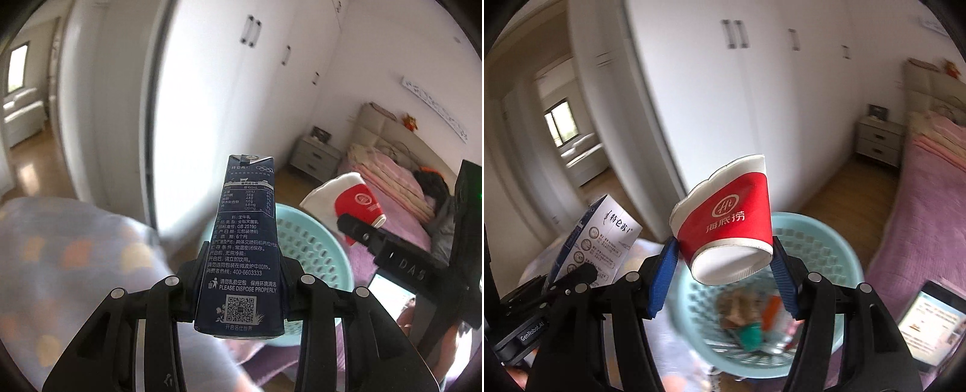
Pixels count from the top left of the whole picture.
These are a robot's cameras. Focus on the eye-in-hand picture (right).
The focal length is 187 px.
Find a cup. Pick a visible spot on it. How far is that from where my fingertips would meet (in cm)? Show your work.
Where the fingertips would meet: pixel (726, 247), depth ≈ 12.9 cm
Cup: pixel (727, 223), depth ≈ 9.4 cm
Ahead = object depth - fingertip depth = 9.4 - 12.9 = -3.5 cm
Right of the fingertips ≈ 0.1 cm
Down from the fingertips ≈ -2.3 cm
Total distance = sqrt(ahead^2 + right^2 + down^2) = sqrt((-3.5)^2 + 0.1^2 + (-2.3)^2) = 4.2 cm
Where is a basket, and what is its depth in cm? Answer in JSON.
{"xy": [842, 241], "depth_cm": 23.5}
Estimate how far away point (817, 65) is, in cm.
78.4
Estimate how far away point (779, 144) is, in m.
0.818
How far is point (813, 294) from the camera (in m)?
0.064
